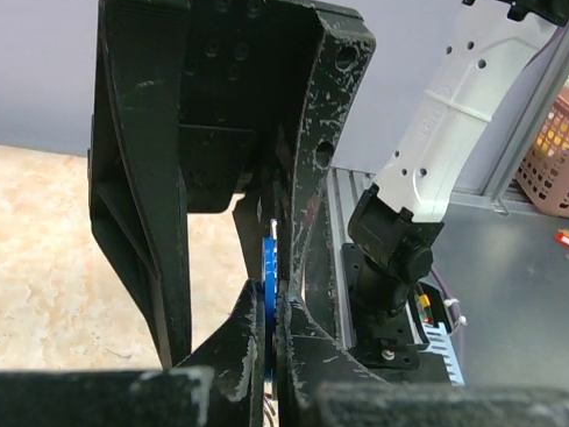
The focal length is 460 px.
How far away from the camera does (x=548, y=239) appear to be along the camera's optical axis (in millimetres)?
729

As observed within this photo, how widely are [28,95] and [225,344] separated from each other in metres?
0.788

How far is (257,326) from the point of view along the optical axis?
4.14 inches

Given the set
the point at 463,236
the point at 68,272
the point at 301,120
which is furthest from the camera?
the point at 463,236

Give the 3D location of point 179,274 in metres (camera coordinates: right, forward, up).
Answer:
(-0.033, 0.143, -0.019)

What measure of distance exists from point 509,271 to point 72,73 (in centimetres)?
72.1

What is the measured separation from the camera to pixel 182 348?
0.147m

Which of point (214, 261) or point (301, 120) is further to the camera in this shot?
point (214, 261)

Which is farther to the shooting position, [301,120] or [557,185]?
[557,185]

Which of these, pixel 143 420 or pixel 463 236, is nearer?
pixel 143 420

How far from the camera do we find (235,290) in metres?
0.536

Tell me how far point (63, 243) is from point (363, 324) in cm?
37.5

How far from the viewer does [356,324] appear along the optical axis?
0.512 meters

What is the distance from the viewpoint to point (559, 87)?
27.30 inches

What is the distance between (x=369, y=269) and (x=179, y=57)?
0.416m

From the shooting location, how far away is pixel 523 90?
2.334 ft

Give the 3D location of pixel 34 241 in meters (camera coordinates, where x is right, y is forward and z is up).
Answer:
(-0.307, 0.545, -0.034)

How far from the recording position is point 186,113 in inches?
6.27

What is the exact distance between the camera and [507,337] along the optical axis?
0.542m

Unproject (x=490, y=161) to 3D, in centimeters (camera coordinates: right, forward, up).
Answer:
(34.8, 78.2, 8.8)

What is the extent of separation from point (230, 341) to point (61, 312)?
0.440m

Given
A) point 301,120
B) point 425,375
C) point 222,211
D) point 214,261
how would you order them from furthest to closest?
point 214,261 > point 425,375 > point 222,211 > point 301,120

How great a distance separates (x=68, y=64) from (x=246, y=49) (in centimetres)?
66.7
